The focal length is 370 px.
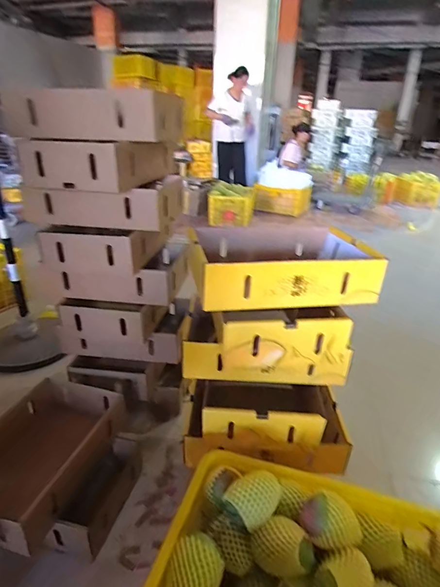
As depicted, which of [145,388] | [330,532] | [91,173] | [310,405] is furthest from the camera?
[145,388]

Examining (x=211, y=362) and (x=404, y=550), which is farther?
(x=211, y=362)

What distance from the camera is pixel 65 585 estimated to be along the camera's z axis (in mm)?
815

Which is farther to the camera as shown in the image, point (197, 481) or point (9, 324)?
point (9, 324)

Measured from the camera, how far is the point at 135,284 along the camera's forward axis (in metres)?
1.06

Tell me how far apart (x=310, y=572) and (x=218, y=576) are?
154mm

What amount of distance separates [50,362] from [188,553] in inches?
42.92

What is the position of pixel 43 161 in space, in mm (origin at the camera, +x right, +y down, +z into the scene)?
(-443, -333, 923)

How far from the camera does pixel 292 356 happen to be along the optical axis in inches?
32.42

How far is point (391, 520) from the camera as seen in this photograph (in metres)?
0.70

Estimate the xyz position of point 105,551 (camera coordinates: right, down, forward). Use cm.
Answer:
(-27.1, 60.8, 86.7)

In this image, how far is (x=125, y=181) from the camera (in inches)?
37.46

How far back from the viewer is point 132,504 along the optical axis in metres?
0.99

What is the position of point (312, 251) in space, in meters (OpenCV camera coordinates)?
(0.278, -0.125, 1.105)

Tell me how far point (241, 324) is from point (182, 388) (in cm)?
60.5

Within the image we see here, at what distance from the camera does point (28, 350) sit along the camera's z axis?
1518mm

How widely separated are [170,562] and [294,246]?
0.82 m

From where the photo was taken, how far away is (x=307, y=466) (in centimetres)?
94.3

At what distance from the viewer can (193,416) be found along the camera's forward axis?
96.6cm

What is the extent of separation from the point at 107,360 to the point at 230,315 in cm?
54.5

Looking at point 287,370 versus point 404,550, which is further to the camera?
point 287,370

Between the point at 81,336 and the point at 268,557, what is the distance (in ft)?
2.64

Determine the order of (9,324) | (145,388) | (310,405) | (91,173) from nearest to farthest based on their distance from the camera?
1. (91,173)
2. (310,405)
3. (145,388)
4. (9,324)
